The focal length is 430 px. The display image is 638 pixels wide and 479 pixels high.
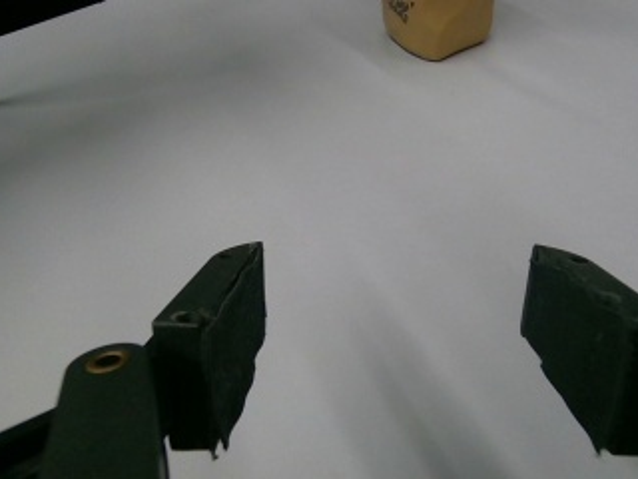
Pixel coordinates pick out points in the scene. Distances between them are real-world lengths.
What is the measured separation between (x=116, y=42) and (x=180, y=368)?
456mm

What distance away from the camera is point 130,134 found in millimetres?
326

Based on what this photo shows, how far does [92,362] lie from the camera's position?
0.070m

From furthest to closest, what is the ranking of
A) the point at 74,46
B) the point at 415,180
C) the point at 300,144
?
the point at 74,46 > the point at 300,144 > the point at 415,180

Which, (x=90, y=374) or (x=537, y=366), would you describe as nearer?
(x=90, y=374)

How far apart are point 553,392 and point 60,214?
28.7 cm

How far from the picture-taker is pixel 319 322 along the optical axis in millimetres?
194

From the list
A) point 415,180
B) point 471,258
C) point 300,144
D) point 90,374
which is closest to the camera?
point 90,374

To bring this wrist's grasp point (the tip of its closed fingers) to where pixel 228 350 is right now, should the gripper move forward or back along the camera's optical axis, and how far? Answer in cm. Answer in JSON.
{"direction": "back", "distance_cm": 3.2}

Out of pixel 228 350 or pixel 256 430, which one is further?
pixel 256 430

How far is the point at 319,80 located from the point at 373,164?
0.105m

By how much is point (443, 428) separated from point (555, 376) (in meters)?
0.080

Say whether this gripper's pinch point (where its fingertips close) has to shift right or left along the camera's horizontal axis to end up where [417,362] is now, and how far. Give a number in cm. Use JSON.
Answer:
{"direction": "right", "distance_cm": 2.2}

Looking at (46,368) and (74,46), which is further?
(74,46)

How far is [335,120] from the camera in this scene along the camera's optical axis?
283mm

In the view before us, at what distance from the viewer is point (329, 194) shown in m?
0.242

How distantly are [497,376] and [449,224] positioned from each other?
78 millimetres

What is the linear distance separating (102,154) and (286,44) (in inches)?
6.64

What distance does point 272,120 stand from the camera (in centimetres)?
30.0

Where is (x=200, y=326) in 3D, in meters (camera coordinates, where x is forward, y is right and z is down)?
(0.069, -0.018, 0.014)

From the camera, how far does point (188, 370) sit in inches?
2.78

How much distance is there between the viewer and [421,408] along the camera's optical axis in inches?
6.30

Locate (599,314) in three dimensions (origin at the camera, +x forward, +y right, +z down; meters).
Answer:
(0.071, 0.048, 0.013)

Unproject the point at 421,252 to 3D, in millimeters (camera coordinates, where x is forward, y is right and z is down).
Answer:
(204, 49, 6)

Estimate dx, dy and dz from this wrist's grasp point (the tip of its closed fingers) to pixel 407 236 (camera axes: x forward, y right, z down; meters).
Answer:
(0.100, 0.026, -0.008)

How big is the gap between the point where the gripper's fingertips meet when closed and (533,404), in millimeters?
90

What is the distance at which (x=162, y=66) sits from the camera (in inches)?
15.17
